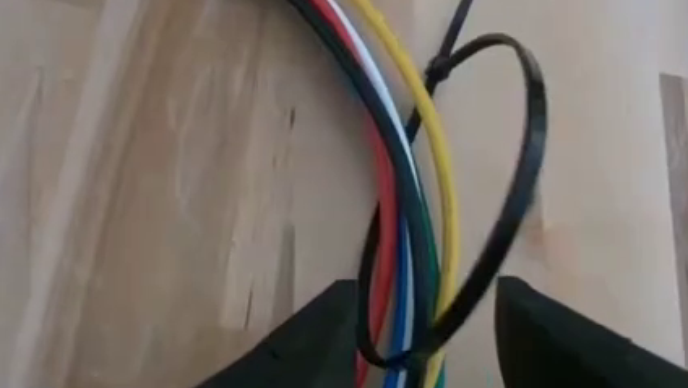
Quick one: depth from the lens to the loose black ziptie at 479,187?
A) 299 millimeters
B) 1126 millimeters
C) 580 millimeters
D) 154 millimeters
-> D
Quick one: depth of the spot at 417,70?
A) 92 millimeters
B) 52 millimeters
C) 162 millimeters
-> C
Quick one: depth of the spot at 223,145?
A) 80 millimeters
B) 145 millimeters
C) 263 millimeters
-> B
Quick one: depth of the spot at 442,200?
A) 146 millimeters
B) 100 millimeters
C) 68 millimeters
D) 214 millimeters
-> A
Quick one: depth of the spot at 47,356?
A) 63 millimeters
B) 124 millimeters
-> B
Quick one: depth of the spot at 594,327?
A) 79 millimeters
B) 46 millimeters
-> A
